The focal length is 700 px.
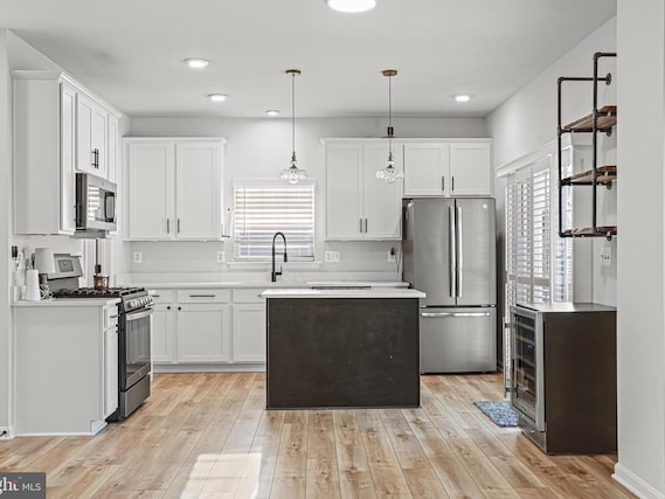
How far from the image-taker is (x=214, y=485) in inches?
137

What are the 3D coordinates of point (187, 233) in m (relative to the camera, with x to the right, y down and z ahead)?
(-1.48, -0.17, 7.15)

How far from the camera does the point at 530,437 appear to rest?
4.31 metres

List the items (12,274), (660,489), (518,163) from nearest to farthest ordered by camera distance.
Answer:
(660,489)
(12,274)
(518,163)

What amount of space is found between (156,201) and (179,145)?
2.03 ft

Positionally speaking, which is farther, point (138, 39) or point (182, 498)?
point (138, 39)

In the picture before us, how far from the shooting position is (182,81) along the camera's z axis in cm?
590

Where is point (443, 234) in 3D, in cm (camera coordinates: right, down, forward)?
(106, -15, 668)

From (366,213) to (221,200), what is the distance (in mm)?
1492

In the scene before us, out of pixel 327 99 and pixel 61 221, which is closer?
pixel 61 221

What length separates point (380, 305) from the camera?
5181 mm

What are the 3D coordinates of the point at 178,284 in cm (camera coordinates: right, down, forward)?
(-152, 34, 687)

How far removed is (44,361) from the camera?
451cm

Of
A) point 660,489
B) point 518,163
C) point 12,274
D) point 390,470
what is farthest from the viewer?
point 518,163

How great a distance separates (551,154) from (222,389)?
3322mm

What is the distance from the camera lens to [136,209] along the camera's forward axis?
712 centimetres

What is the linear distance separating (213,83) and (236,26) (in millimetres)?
1554

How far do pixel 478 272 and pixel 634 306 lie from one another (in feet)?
10.9

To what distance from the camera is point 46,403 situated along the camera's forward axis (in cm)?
450

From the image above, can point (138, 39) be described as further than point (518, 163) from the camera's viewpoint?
No

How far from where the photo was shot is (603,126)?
13.8ft

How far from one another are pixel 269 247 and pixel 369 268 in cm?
110

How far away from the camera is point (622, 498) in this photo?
326 centimetres
